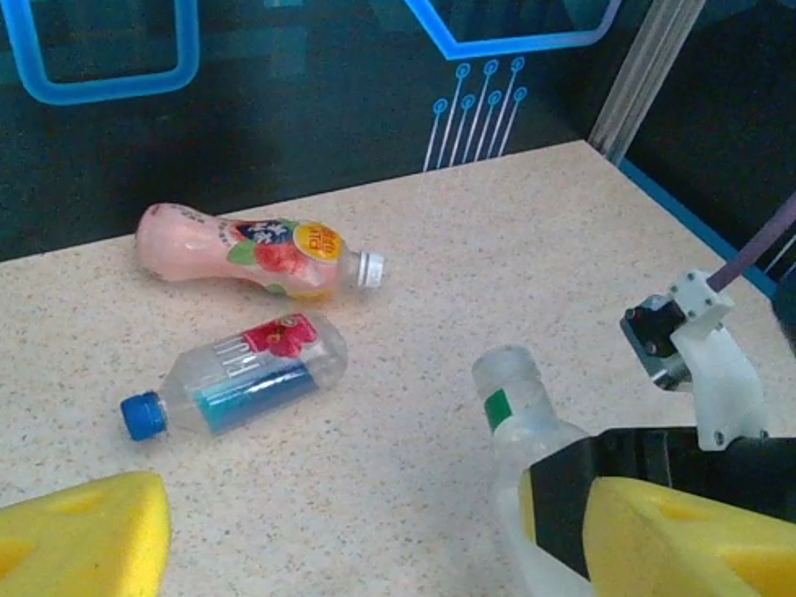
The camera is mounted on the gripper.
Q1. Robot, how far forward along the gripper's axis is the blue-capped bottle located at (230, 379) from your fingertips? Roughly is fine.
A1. 11 inches.

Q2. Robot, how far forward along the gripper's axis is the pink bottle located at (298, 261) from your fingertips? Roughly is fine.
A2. 16 inches.

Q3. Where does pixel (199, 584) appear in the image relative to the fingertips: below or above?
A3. Below.

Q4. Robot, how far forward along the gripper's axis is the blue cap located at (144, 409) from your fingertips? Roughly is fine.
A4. 11 inches.

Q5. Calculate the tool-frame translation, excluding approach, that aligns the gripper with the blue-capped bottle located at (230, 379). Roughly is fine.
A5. Left: 4 inches / down: 7 inches.

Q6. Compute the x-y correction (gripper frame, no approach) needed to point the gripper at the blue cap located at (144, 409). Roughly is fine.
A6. Left: 6 inches / down: 8 inches.

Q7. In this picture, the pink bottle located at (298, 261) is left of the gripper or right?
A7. Left.

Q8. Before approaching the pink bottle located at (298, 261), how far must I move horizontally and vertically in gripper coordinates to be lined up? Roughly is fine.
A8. Left: 3 inches / down: 6 inches.

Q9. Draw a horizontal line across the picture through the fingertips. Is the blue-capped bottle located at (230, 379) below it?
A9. No.

